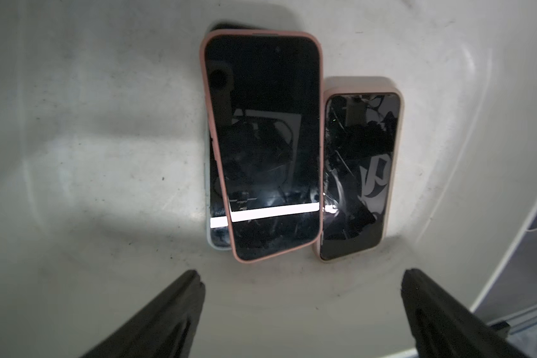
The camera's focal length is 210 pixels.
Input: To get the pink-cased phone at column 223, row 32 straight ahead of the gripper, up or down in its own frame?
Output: Up
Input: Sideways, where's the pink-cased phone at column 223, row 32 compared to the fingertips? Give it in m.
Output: Left 0.038 meters
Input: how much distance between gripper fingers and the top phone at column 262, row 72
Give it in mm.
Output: 106 millimeters
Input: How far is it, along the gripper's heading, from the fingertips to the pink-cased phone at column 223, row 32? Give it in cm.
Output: 6.8 centimeters
